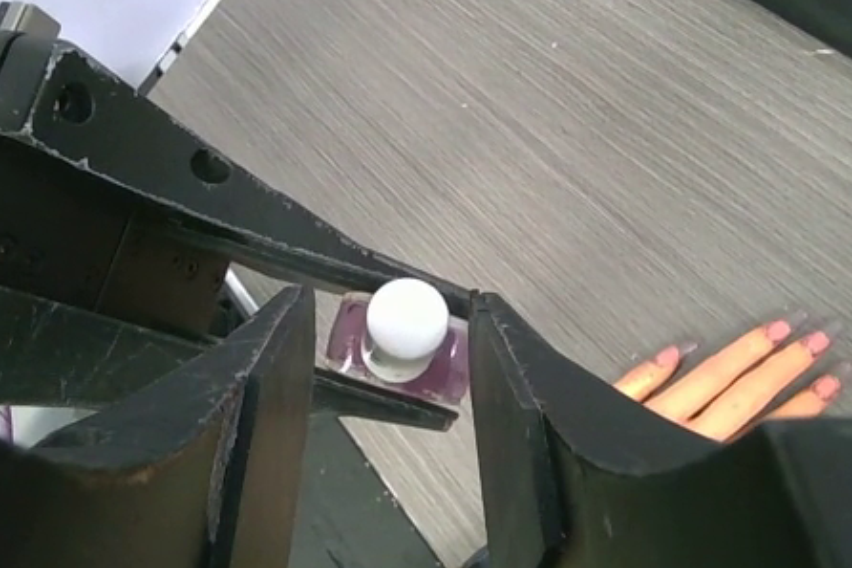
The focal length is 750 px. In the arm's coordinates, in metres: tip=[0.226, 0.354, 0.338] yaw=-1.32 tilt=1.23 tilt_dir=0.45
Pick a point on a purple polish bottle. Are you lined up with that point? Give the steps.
Purple polish bottle: pixel (394, 337)
Spot straight below the gripper: (669, 398)
Offset right in the image ≈ 0.007 m (as if seen from straight overhead; perspective puts the point's pixel left of the landing spot)
Offset up in the image ≈ -0.007 m (as if seen from straight overhead; perspective puts the point's pixel above the landing spot)
Image right, in the arm's axes = (cos(yaw), sin(yaw)) = (cos(-1.32), sin(-1.32)) = (0.248, -0.969)
Image up, in the arm's axes = (-sin(yaw), cos(yaw)) = (0.969, 0.248)
Move = offset right × image right + offset up × image up = 0.007 × (0.248, -0.969) + (-0.007) × (0.969, 0.248) = (-0.005, -0.009) m
Goal = tip + move = (0.226, 0.354) + (-0.005, -0.009) = (0.221, 0.345) m
Length of the move = √((-0.005)² + (-0.009)²) = 0.010 m
Lined up (within 0.02 m)? 0.010 < 0.02, so yes
